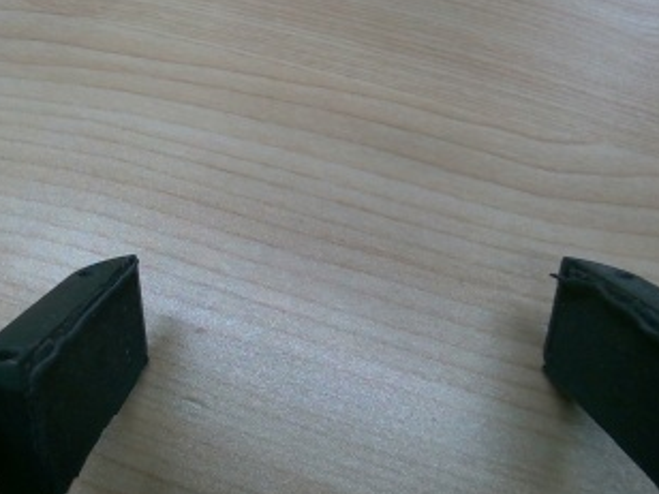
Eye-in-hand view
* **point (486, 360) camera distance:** 10.3 centimetres.
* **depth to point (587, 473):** 9.4 centimetres.
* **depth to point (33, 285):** 10.4 centimetres.
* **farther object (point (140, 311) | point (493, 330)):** Point (493, 330).
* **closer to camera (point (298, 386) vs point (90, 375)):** Point (90, 375).
